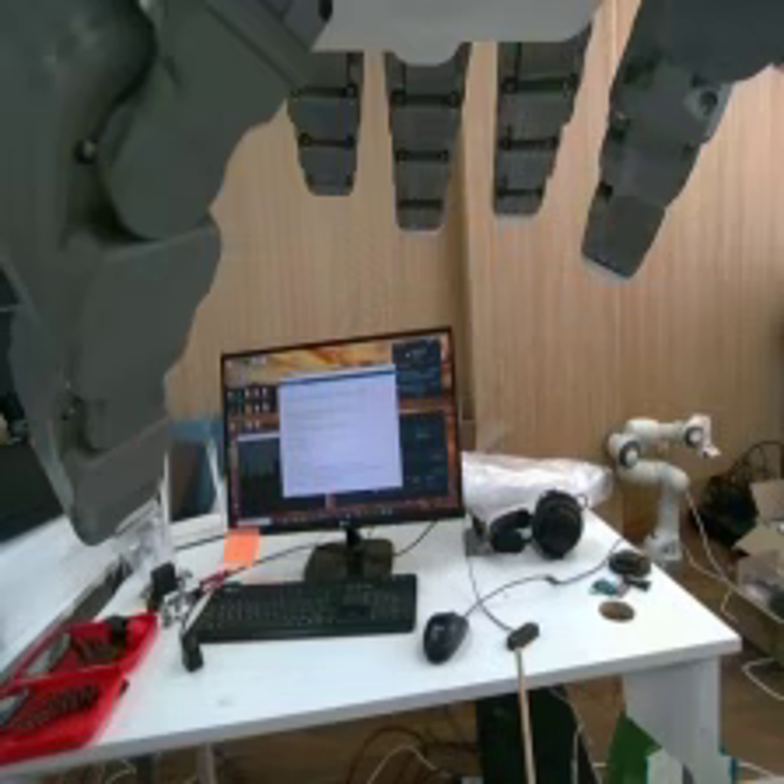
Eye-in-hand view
What's your best estimate of how long the monitor located at [348, 435] is? Roughly is fine. Don't use digits.
five hundred eighteen millimetres
